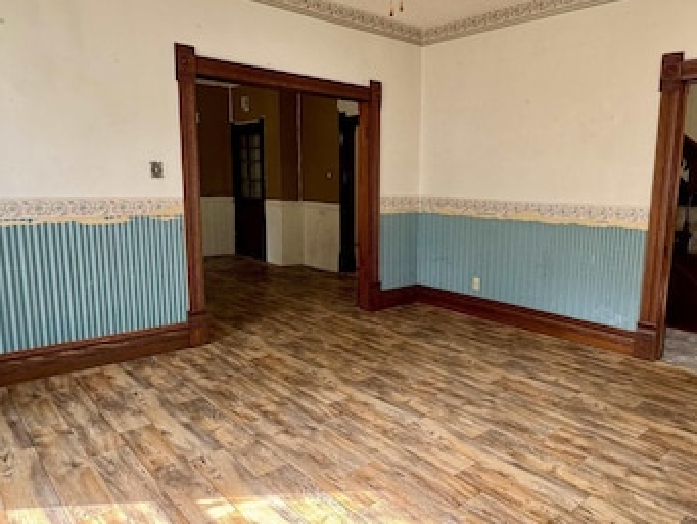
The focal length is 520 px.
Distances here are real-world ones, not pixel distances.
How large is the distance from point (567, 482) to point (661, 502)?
0.39m

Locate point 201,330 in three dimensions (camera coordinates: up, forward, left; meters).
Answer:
(-0.55, 4.37, 1.13)

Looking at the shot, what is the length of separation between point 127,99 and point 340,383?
2.46 meters

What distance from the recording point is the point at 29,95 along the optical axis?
355 cm

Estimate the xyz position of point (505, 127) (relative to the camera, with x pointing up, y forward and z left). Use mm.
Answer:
(1253, 4691, -1501)

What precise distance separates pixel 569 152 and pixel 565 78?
613mm

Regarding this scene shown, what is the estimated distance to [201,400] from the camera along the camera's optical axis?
3321 millimetres

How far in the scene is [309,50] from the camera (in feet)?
15.3

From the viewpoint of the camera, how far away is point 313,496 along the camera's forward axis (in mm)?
2295

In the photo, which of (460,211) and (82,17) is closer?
(82,17)

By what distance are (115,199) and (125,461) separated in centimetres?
198

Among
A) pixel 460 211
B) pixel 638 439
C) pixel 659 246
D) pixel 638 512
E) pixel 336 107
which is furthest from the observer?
pixel 336 107

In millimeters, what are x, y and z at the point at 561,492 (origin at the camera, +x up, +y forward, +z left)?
(-1020, 2197, -956)

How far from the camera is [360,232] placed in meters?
5.41

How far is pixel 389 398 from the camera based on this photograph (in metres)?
3.26

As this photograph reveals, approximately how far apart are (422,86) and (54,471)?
15.0 feet

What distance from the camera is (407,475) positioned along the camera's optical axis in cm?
240

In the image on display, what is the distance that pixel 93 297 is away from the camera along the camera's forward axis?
12.9ft

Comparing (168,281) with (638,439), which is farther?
(168,281)

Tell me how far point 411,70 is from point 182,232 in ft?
9.41

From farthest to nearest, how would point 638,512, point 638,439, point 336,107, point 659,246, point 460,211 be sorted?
point 336,107
point 460,211
point 659,246
point 638,439
point 638,512

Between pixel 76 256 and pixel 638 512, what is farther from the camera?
pixel 76 256

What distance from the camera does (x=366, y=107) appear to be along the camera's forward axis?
16.9 ft
